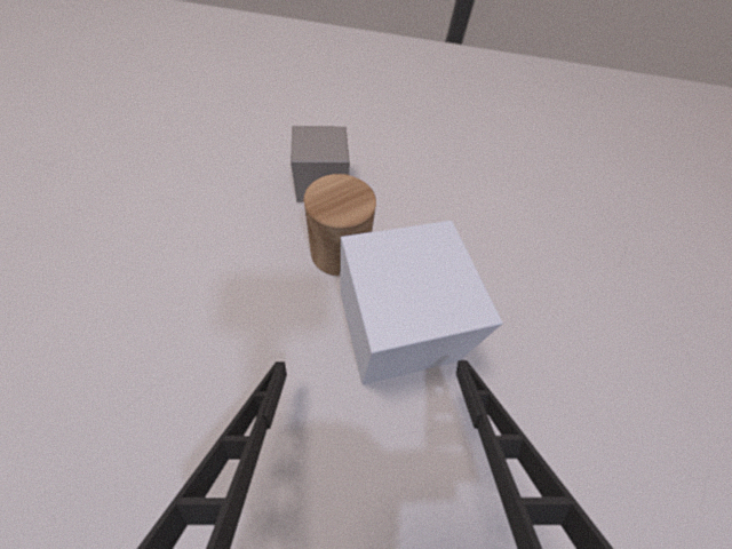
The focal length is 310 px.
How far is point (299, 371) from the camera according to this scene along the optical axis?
0.18 metres

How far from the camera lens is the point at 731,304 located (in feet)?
0.75

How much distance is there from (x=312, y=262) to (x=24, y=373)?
0.17 meters

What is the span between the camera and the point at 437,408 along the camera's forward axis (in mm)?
175

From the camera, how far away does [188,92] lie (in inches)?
12.19

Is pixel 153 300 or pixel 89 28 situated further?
pixel 89 28

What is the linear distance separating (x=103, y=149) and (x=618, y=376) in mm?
412

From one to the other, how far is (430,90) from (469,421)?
331 mm

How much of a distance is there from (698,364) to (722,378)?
0.01 metres

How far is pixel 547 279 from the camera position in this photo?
0.743 feet

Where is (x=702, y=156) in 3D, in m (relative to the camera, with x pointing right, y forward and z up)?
(0.344, 0.321, 0.121)

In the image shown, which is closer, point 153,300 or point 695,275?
point 153,300

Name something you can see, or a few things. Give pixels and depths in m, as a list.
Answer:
- cube (317, 154): 0.216 m
- cylinder (336, 216): 0.172 m
- block (412, 300): 0.141 m

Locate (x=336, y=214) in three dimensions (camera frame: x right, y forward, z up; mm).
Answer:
(-16, 173, 33)

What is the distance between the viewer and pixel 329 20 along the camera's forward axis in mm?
1981

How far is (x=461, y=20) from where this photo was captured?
5.209ft

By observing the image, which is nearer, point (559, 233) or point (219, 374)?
point (219, 374)

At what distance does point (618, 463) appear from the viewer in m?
0.17
